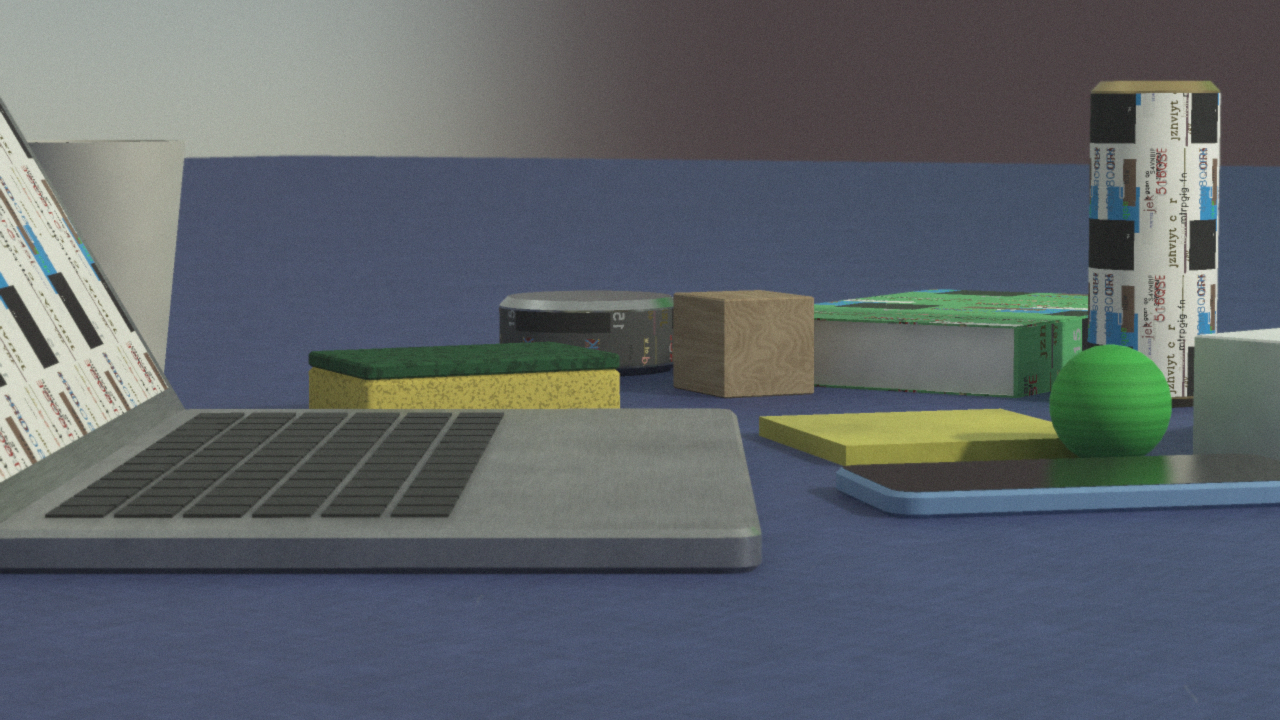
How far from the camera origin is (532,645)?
667 mm

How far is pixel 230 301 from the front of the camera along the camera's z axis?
184.9cm

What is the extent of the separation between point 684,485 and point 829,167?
498.3cm

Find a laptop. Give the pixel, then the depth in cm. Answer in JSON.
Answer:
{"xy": [316, 472], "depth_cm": 88.1}

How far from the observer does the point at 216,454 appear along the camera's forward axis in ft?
3.042

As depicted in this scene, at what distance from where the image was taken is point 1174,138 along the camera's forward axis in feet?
3.847

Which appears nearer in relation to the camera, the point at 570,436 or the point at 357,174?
the point at 570,436

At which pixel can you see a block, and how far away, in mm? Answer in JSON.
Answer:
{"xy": [743, 343], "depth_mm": 1229}

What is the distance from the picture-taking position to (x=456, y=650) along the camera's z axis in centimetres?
66.1

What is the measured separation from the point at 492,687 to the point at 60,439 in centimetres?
30.7

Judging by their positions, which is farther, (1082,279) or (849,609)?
(1082,279)

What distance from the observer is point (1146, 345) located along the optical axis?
118.1cm

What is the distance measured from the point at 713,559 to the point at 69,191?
461mm

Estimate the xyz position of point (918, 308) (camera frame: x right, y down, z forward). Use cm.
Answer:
(12.9, -2.4, 133.4)

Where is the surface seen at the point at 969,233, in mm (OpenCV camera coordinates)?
(321, -123, 2805)

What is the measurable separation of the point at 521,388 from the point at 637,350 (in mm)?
202

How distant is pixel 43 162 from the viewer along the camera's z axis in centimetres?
113.7

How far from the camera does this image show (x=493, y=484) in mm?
860

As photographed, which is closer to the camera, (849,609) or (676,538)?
(849,609)
